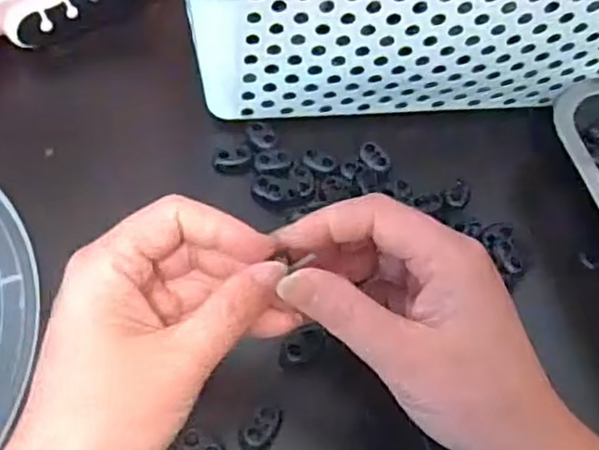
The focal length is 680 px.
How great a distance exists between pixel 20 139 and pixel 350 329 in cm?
29.0

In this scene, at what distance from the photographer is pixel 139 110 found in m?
0.473

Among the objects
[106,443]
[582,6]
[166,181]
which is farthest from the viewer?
[166,181]

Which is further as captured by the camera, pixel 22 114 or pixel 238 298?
pixel 22 114

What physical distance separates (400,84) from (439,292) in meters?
0.160

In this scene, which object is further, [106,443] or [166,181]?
[166,181]

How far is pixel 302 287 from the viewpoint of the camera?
10.01 inches

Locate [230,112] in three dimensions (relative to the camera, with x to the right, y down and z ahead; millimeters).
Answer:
(-39, -64, 383)

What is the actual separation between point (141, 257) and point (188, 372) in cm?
4.4

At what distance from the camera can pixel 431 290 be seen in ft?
0.836

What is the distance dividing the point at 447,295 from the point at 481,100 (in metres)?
0.190

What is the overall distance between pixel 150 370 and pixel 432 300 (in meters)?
0.104

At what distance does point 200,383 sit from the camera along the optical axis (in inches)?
9.49

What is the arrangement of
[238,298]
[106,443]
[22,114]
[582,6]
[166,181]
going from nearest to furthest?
[106,443] < [238,298] < [582,6] < [22,114] < [166,181]

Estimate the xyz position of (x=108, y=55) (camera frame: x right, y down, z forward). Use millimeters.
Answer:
(-129, -115, 453)

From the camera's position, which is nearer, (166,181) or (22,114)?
(22,114)

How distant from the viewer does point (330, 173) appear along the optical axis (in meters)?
0.375

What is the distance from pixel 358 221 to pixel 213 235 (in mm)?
56

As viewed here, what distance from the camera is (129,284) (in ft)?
0.796

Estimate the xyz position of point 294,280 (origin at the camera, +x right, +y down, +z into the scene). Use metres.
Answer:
(-0.002, 0.020, 0.254)

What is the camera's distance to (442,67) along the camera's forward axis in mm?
366

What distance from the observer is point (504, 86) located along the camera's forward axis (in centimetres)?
39.2

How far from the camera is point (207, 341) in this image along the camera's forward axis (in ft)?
0.793
